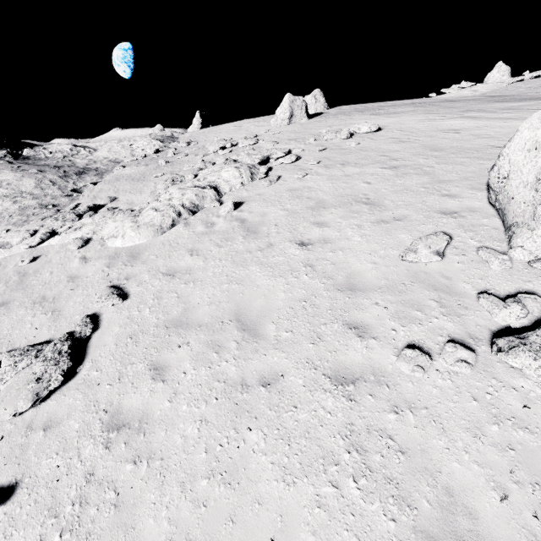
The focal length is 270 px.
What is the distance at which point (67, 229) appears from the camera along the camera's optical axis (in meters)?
12.1

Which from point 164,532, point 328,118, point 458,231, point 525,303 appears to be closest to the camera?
point 164,532

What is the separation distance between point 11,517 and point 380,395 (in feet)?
19.7

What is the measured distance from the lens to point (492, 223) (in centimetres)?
710

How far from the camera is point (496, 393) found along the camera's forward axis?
4098mm

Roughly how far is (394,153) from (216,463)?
1361 centimetres

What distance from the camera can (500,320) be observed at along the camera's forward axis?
16.1 feet

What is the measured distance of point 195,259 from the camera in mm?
8484

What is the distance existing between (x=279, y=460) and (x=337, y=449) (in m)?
0.87

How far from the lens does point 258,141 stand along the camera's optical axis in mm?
19547

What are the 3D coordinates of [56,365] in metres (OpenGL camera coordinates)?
(-4.69, -2.08, -5.92)

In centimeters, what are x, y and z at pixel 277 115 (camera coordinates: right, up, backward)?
(63, 1351, -2356)

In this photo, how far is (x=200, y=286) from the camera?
744cm

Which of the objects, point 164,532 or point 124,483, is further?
point 124,483

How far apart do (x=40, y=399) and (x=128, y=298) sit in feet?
9.43

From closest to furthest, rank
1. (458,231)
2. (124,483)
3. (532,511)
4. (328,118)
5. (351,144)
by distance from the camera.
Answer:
(532,511)
(124,483)
(458,231)
(351,144)
(328,118)

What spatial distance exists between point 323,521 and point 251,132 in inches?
1018

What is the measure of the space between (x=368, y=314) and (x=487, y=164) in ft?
28.4

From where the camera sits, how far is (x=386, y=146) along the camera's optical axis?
1359 cm

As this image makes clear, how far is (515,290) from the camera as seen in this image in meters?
5.39

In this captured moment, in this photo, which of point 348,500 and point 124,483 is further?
point 124,483

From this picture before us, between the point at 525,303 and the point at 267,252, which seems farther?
the point at 267,252

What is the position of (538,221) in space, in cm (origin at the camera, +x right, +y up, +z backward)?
(559, 101, -563)
